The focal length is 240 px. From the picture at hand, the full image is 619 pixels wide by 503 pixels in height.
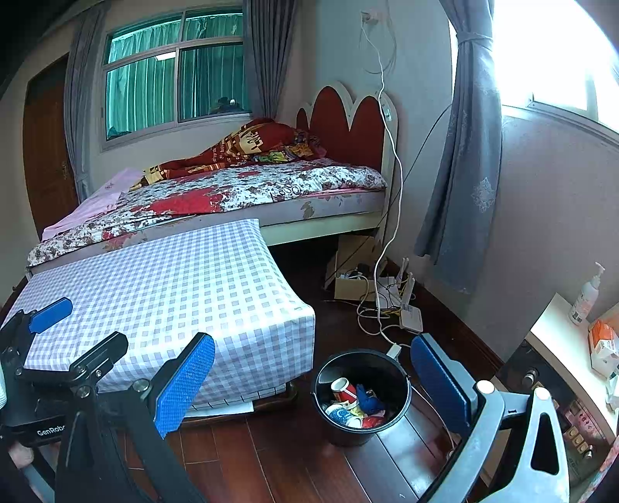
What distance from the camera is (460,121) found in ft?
1.758

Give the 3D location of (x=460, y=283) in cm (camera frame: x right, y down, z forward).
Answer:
(49.3, 5.5, 67.7)

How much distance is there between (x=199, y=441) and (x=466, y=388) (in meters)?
0.793

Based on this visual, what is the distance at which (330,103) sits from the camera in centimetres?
137.8

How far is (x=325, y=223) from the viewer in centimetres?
109.0

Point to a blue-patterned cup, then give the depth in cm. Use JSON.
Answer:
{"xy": [341, 415], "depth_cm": 50.0}

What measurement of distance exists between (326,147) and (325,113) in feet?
0.890

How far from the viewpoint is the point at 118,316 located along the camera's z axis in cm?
40.8

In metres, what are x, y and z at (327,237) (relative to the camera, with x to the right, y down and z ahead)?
(0.091, -0.170, 1.388)

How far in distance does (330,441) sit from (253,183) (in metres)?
1.022

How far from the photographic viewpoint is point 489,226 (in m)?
0.577

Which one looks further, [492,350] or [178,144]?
[178,144]

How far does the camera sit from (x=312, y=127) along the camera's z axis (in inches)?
67.14

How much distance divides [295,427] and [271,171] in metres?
1.244

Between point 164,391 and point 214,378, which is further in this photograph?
point 214,378

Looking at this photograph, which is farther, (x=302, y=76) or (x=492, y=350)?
(x=302, y=76)

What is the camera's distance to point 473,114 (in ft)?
1.565

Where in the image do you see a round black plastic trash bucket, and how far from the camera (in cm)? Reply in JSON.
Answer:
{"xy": [362, 399], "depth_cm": 58.5}

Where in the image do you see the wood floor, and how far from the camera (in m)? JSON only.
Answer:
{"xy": [279, 461], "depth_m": 0.514}

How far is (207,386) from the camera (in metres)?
0.440
